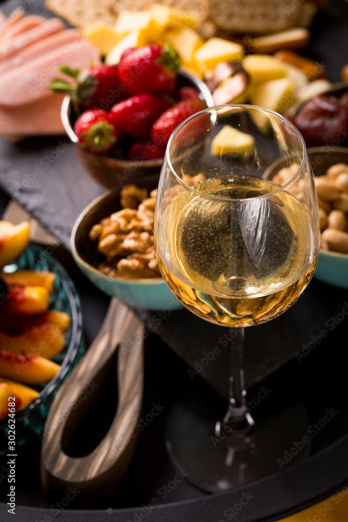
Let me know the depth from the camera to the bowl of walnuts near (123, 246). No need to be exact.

45 centimeters

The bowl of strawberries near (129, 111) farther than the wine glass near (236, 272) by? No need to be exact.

15 centimeters

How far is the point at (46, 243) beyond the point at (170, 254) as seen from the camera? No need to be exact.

15 centimeters

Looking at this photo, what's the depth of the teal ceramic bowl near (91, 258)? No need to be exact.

47 centimeters

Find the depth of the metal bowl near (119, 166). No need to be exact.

50 centimeters

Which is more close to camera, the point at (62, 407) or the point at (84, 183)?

the point at (62, 407)

